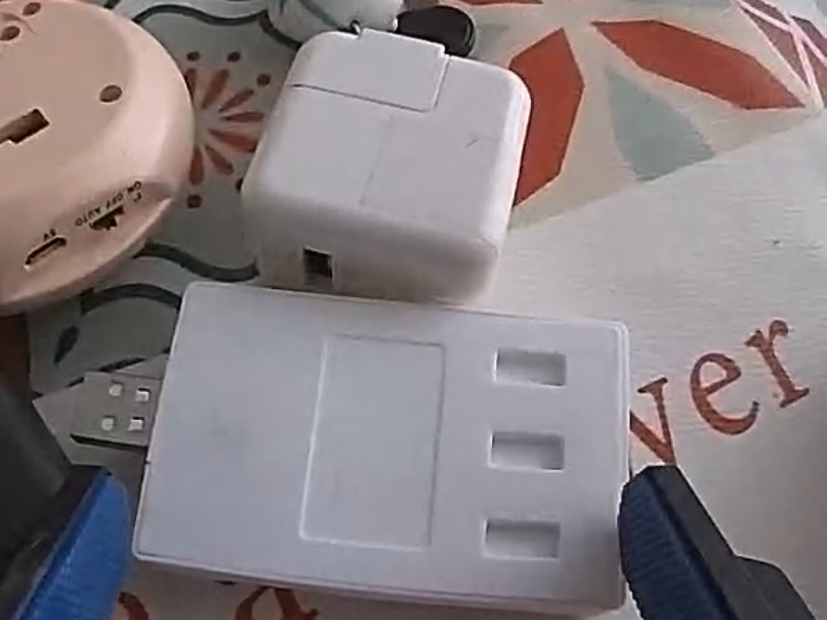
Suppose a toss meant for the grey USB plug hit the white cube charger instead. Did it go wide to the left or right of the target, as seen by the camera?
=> right
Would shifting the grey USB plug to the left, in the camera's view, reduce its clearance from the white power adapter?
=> no
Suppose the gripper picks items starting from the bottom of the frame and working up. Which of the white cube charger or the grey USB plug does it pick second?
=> the white cube charger
